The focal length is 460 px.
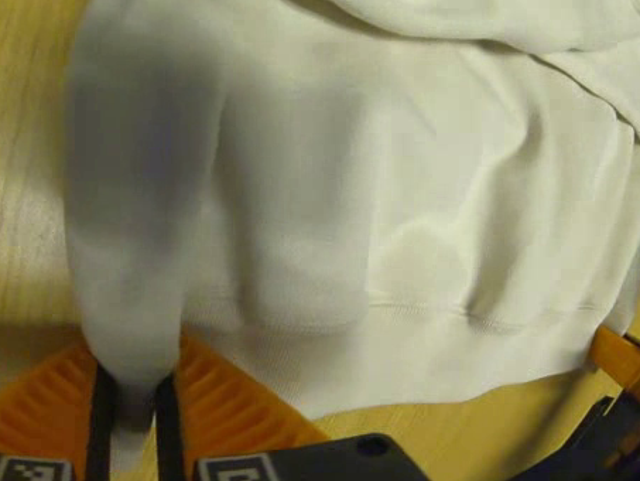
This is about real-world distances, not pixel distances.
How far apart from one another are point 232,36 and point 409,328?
140mm

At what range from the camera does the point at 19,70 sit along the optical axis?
0.335ft

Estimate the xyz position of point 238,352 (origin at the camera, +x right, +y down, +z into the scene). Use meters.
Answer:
(-0.025, 0.044, 0.150)

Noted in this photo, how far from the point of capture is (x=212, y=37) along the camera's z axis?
0.119m

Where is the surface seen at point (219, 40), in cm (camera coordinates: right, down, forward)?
(-2.7, -6.7, 12.0)

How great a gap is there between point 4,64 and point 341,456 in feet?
0.474

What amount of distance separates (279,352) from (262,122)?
3.44 inches

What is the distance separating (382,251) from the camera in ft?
0.545

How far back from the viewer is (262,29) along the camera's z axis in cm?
12.7

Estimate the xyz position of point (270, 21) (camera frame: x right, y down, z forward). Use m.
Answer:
(-0.011, -0.077, 0.128)

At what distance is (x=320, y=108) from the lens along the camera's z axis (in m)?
0.137

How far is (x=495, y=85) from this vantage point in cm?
18.2

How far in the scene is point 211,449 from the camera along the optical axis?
7.9cm

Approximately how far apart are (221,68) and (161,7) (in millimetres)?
28

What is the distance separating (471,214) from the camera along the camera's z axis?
7.60 inches

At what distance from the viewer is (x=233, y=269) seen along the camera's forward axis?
0.459ft
